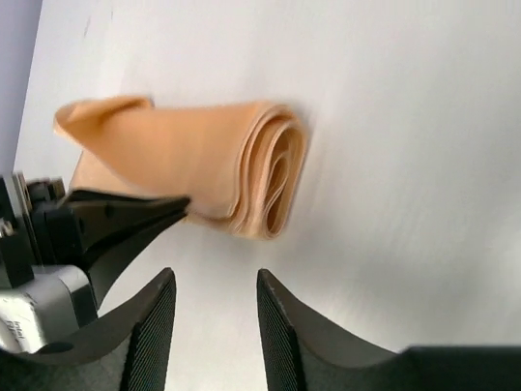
**how much further forward from the fingertips to the napkin located at [200, 155]
Tell me briefly.**
Around 141 mm forward.

**Does the end effector need a leftward or rightward shift to align with the napkin located at [200, 155]? Tell me briefly.**
Left!

